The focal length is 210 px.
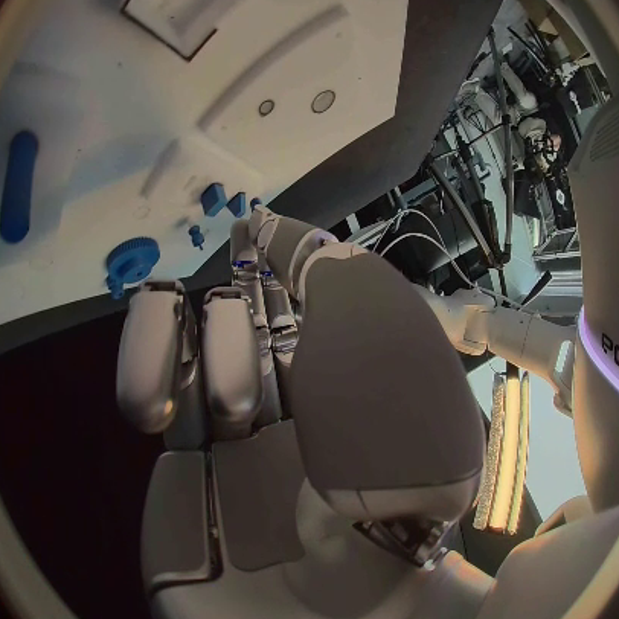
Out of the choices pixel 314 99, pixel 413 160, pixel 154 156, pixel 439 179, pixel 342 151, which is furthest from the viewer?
pixel 439 179

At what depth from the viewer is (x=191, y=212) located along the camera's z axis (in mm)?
187

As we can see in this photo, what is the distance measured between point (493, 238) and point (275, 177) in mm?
693

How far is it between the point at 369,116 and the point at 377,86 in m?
0.043

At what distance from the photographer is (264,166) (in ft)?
0.606

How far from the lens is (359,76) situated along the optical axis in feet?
0.413

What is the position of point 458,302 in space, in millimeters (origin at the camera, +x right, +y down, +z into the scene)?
(313, -8, 363)

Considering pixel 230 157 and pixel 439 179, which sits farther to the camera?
pixel 439 179

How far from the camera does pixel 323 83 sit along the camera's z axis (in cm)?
11.7

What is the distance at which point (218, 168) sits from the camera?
0.151m

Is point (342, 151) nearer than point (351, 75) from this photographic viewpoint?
No

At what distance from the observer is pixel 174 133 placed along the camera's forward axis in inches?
3.85

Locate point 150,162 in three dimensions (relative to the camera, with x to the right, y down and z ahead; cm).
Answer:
(-11.3, -8.1, 10.3)

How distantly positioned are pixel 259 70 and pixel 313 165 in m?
0.155

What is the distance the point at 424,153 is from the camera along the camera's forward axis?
385mm

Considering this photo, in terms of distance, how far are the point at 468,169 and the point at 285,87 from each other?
0.722m

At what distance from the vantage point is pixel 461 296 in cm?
37.2
